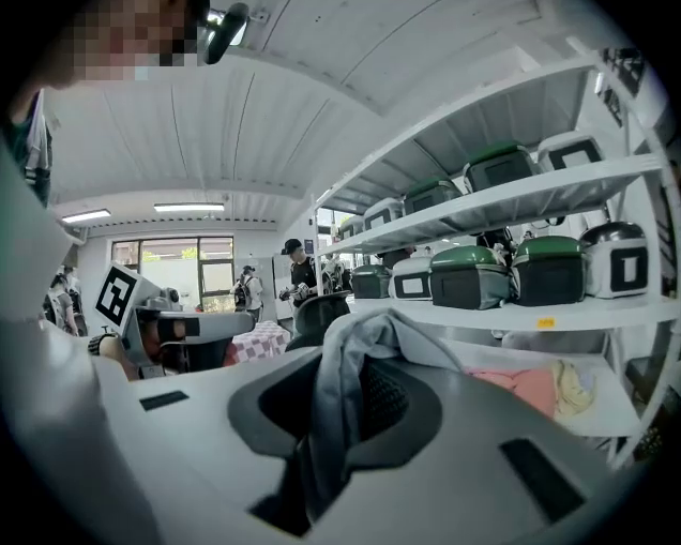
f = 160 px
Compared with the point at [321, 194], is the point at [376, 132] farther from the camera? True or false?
False
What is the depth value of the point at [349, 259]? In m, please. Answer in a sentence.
That's 5.32 m.
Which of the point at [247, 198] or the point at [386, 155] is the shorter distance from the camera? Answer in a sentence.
It looks like the point at [386, 155] is nearer.
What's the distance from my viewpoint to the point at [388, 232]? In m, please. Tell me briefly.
Close to 0.76 m.
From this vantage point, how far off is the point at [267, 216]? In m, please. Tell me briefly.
Roughly 3.93 m from the viewpoint.
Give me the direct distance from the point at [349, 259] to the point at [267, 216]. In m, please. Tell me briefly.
Roughly 2.83 m in a straight line.
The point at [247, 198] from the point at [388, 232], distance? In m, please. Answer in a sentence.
I get 3.25 m.
